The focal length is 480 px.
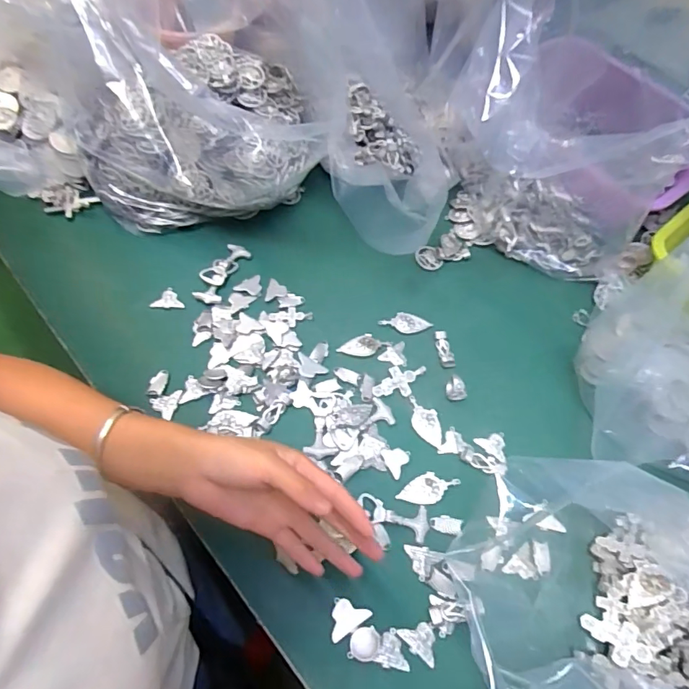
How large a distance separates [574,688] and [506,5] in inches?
21.94

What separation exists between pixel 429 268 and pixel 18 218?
497 millimetres

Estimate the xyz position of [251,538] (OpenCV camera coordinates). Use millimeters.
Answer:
(-81, 169, 420)

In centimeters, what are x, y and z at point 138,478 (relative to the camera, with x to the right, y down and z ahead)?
(-14.9, 9.7, 35.1)

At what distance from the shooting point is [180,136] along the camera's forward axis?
0.53 m

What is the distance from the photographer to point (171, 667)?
399 mm

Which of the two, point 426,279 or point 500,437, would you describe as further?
point 426,279

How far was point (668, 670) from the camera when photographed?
1.233 ft

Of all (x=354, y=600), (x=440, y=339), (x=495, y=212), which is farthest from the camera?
(x=495, y=212)

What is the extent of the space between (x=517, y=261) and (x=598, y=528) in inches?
12.45

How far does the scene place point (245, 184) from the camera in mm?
547

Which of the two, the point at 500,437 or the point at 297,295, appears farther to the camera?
the point at 297,295

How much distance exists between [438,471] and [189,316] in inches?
12.23

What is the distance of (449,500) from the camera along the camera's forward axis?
1.479 feet

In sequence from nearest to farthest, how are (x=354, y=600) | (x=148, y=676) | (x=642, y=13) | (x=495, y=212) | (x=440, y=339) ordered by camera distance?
(x=148, y=676) < (x=354, y=600) < (x=440, y=339) < (x=495, y=212) < (x=642, y=13)

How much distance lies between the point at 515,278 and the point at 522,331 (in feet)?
0.26

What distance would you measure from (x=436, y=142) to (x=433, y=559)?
0.51m

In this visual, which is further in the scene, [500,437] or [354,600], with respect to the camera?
[500,437]

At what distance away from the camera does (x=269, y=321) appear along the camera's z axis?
535 mm

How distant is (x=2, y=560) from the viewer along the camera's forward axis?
8.78 inches

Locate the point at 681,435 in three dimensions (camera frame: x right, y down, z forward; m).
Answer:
(0.331, 0.089, 0.476)

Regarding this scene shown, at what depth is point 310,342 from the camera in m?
0.53

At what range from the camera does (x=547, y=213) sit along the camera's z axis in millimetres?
602
